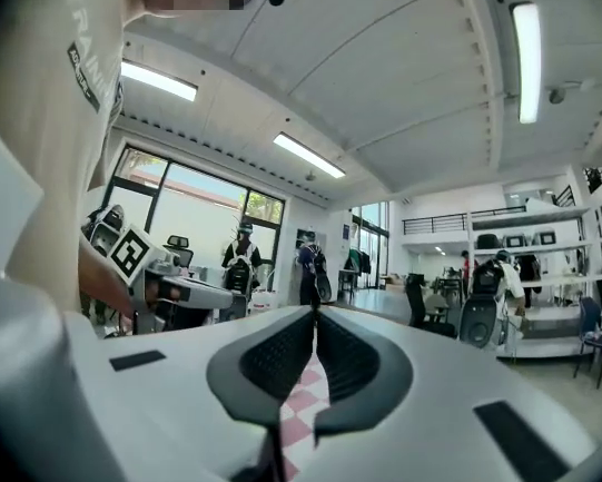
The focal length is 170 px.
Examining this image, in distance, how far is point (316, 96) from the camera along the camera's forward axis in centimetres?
145.1

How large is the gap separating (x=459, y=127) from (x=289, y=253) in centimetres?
350.2

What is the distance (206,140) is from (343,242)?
4.177m

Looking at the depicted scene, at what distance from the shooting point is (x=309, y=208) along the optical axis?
419.1 centimetres

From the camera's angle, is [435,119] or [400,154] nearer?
[435,119]

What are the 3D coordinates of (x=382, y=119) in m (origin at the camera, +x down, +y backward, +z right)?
(-1.468, -1.573, 0.967)

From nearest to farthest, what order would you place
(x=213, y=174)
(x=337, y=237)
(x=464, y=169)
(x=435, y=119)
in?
(x=435, y=119) → (x=464, y=169) → (x=213, y=174) → (x=337, y=237)

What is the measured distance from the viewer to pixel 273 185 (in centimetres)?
349.3

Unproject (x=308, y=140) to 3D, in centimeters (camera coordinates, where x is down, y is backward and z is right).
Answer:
(-149.7, -224.2, 9.4)

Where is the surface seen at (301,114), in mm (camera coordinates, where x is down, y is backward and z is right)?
(-1443, -1603, -29)

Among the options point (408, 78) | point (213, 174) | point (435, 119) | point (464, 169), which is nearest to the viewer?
point (408, 78)

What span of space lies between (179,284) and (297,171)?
335.3 cm

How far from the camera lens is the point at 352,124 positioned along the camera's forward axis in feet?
5.790

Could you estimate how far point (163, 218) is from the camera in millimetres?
2626

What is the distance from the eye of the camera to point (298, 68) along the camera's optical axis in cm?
113.9

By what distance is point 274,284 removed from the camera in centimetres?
372.1

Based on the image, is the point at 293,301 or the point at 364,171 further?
the point at 293,301

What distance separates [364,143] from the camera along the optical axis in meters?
1.910

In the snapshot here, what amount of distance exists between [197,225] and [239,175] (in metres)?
1.286

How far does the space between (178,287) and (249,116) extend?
2.452m

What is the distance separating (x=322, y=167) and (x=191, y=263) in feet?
9.571

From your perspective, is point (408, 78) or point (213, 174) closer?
point (408, 78)

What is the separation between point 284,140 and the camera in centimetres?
180.0
